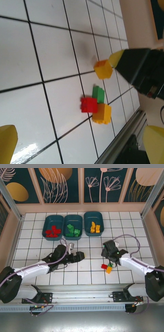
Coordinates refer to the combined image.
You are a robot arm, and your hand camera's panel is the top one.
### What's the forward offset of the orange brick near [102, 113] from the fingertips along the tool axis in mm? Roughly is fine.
Estimated 171 millimetres.

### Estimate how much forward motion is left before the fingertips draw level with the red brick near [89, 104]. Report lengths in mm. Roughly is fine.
169 millimetres.

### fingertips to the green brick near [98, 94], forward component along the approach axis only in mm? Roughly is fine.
209 millimetres.

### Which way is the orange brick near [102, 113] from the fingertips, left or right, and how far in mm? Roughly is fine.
Something like 51 millimetres to the right.

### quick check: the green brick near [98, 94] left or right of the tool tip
Right!

